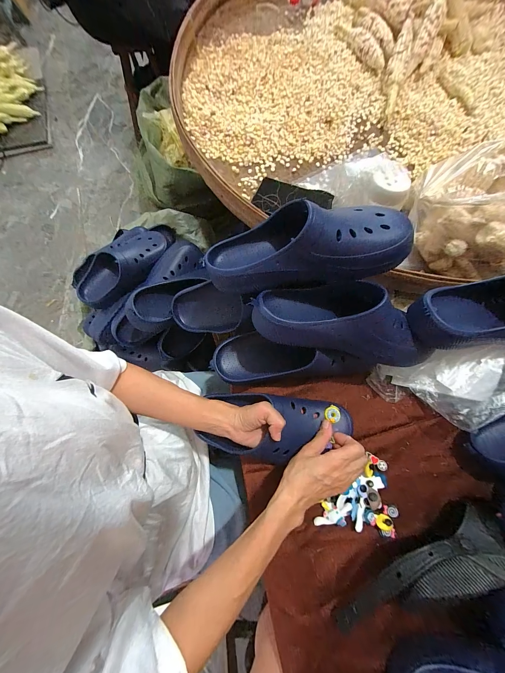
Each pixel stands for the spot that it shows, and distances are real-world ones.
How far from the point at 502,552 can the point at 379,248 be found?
0.435 m

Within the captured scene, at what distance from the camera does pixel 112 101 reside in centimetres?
193.1

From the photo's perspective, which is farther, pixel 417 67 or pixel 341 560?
pixel 417 67

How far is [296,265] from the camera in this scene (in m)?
0.334

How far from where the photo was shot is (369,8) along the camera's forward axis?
0.717m

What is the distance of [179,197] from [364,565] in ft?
4.326

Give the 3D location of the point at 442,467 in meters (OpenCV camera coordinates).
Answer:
(0.331, 0.227, 0.439)

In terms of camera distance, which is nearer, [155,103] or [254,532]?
[254,532]

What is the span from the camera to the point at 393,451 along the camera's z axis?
1.465ft

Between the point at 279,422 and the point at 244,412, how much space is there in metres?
0.055

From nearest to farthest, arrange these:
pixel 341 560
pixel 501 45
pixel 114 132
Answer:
1. pixel 341 560
2. pixel 501 45
3. pixel 114 132

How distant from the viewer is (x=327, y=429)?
0.380m

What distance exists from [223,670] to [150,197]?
188.2 cm

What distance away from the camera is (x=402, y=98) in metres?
0.631

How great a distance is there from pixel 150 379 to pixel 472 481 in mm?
559

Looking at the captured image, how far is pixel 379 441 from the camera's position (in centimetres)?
45.2

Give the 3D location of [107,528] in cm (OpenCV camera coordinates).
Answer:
(-13.0, 17.3, 22.8)

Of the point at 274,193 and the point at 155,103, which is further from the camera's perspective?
the point at 155,103

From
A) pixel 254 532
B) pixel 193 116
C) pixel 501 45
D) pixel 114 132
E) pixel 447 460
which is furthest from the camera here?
pixel 114 132

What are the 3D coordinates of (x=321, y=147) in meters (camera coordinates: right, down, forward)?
(0.165, -0.450, 0.601)

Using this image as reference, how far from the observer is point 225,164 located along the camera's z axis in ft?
1.983

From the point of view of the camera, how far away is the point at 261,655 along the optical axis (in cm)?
42.8

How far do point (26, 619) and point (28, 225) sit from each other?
1.944 m
